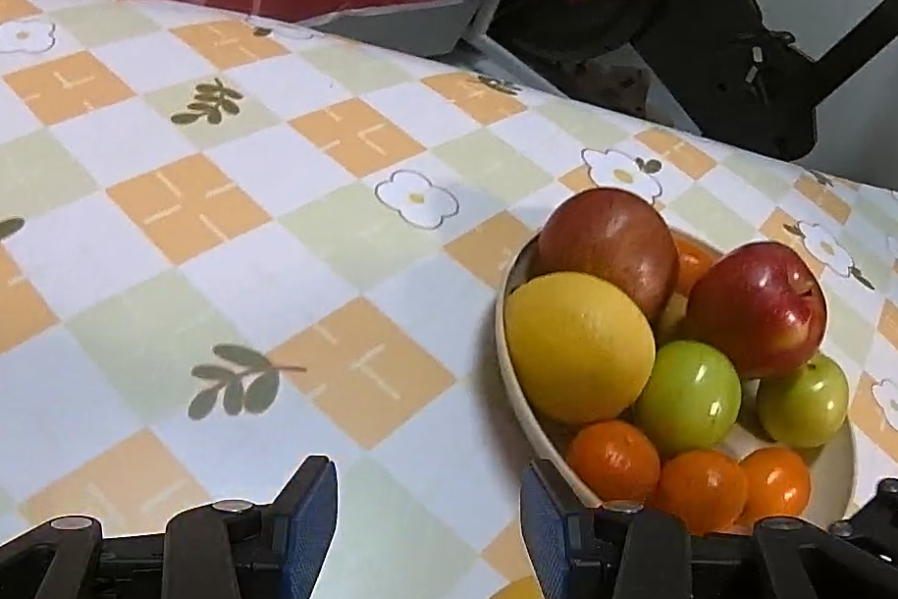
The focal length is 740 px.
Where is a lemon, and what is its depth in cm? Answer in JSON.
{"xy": [578, 340], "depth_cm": 26.4}
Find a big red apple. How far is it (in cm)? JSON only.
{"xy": [759, 304], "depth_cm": 28.0}
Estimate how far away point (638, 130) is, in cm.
50.1
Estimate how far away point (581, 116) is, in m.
0.484
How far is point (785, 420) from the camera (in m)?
0.308
